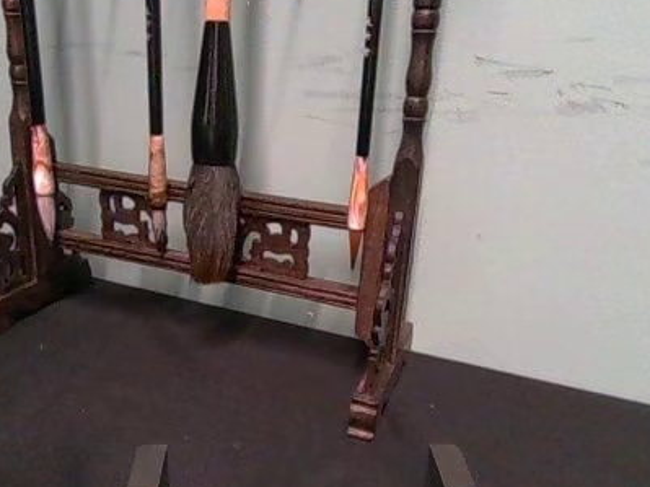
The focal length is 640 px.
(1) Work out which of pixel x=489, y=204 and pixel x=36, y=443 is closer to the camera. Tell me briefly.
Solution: Measured from the camera, the closer of pixel x=489, y=204 and pixel x=36, y=443 is pixel x=36, y=443.
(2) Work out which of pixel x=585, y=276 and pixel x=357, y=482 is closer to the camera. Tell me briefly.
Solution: Measured from the camera, the closer of pixel x=585, y=276 and pixel x=357, y=482 is pixel x=357, y=482.
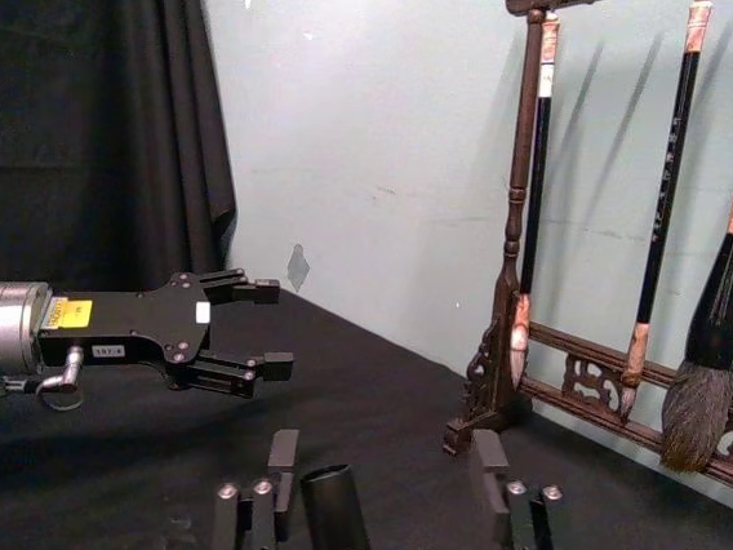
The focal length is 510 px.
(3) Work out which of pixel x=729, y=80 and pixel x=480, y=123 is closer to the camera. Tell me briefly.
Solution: Measured from the camera, the closer of pixel x=729, y=80 and pixel x=480, y=123 is pixel x=729, y=80.
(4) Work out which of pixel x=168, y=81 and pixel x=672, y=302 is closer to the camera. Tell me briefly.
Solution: Measured from the camera, the closer of pixel x=168, y=81 and pixel x=672, y=302 is pixel x=672, y=302.
